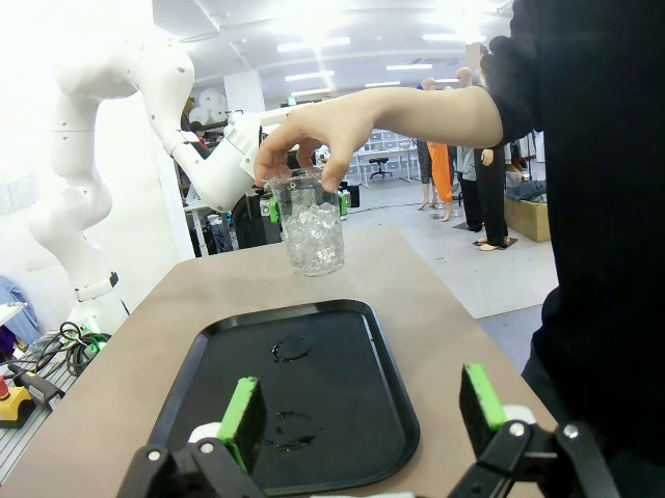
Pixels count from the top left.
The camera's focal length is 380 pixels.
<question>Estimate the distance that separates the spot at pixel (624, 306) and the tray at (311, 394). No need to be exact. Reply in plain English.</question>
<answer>distance from the spot at pixel (624, 306) to the tray at (311, 394) is roughly 0.32 meters</answer>
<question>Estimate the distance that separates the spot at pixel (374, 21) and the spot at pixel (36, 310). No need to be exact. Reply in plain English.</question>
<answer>distance from the spot at pixel (374, 21) to the spot at pixel (36, 310) is roughly 4.74 meters</answer>
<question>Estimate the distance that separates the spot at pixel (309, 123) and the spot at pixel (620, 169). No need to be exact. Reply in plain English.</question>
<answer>distance from the spot at pixel (309, 123) to the spot at pixel (620, 169) is roughly 0.30 meters</answer>
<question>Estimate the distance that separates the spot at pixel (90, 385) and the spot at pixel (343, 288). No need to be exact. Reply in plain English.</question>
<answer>distance from the spot at pixel (90, 385) to the spot at pixel (343, 288) is roughly 0.42 meters</answer>
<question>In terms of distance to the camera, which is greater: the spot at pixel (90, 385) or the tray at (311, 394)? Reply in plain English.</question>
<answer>Given the spot at pixel (90, 385) and the tray at (311, 394), the farther one from the lens is the spot at pixel (90, 385).</answer>
